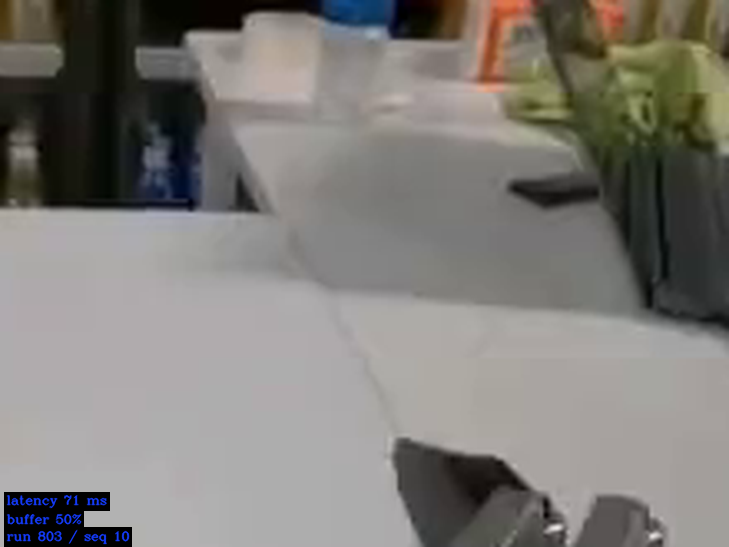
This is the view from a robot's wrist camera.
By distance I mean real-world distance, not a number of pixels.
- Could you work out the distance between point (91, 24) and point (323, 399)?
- 0.877m
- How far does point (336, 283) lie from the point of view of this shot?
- 0.695m
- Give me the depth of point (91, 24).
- 1.298m
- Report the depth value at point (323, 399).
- 0.563m
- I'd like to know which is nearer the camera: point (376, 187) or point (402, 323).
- point (402, 323)
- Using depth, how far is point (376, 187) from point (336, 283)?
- 0.195m
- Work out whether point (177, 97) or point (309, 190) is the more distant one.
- point (177, 97)
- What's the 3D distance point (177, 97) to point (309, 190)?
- 0.795m
